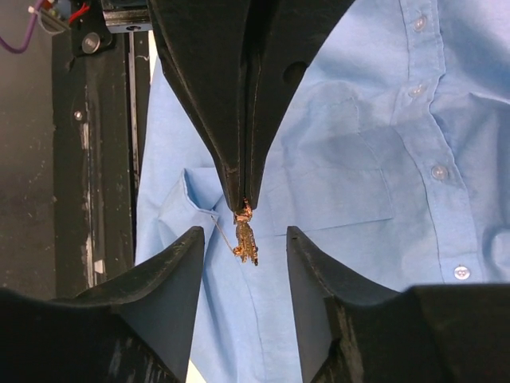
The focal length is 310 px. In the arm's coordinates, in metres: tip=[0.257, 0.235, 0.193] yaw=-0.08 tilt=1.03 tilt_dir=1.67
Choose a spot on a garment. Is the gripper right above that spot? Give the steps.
Garment: at (388, 163)
Going straight down, the gripper lands at: (245, 234)
Gap right in the picture ≈ 0.083 m
Gap up in the picture ≈ 0.060 m
Picture right, in the arm's axes = (cos(yaw), sin(yaw)) = (cos(-0.08), sin(-0.08)) = (0.997, -0.080)
Picture up, in the arm's axes = (-sin(yaw), cos(yaw)) = (0.080, 0.997)
Move = gap right · picture right + gap up · picture up = 0.083 · (0.997, -0.080) + 0.060 · (0.080, 0.997) = (0.088, 0.053) m
New position = tip + move = (0.257, 0.235) + (0.088, 0.053) = (0.345, 0.288) m
Distance to move = √(0.088² + 0.053²) = 0.103 m
Lined up (within 0.02 m)? 0.103 ≥ 0.02, so no
